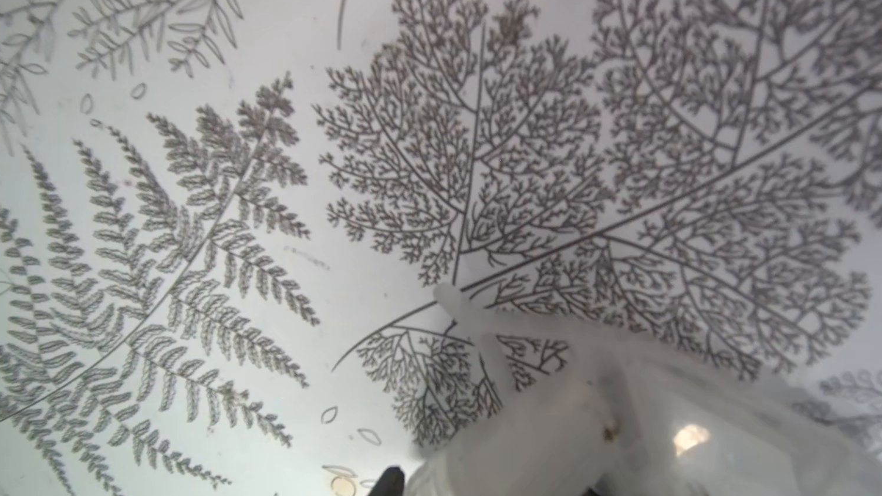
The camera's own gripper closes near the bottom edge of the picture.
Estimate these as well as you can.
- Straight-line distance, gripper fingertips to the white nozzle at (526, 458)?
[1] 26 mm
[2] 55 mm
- [1] 26 mm
